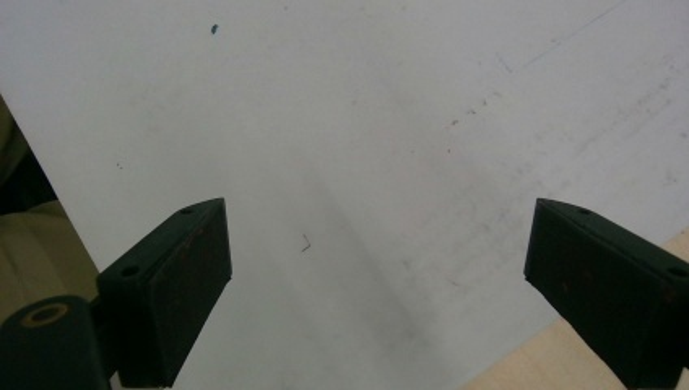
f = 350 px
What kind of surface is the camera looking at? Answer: It is a flat, whitish surface with scattered marks and smudges.
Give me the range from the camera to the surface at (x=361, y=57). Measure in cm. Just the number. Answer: 20.3
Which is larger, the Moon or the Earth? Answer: The Earth
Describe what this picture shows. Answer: Two dark gripper fingers are open above a marked, whitish surface, with a light tan area at the lower right and something olive-brown at the left edge.
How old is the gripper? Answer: I can't tell the gripper's age from a photo.
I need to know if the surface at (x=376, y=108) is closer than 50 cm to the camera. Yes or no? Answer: yes
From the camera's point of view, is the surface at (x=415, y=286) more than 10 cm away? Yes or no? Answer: yes
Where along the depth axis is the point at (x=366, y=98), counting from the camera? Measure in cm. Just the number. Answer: 20.0
